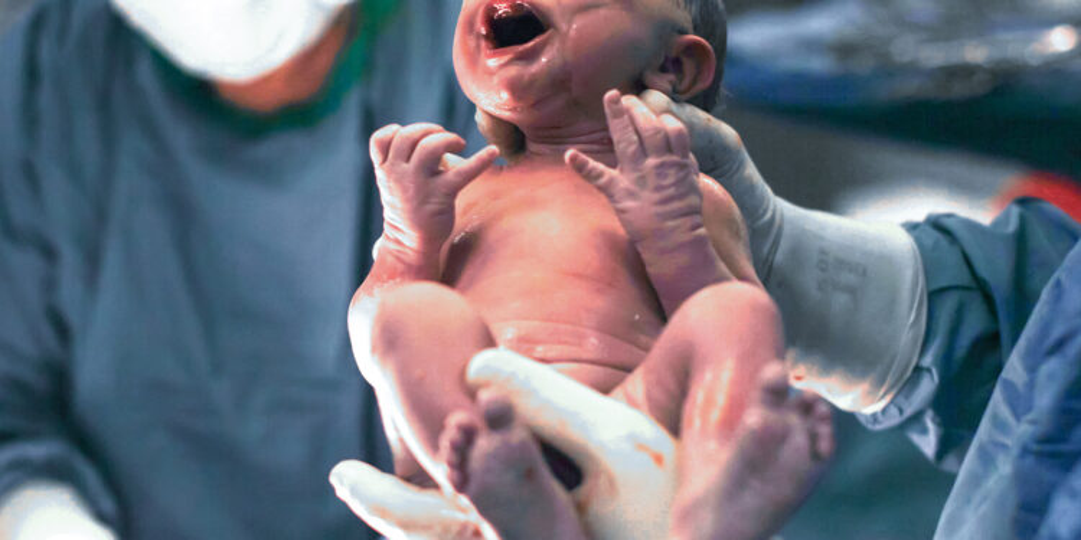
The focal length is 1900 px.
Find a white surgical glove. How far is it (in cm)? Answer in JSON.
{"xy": [823, 275], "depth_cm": 93.5}
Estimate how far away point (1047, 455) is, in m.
0.771
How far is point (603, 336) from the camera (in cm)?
68.0
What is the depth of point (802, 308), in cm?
92.7
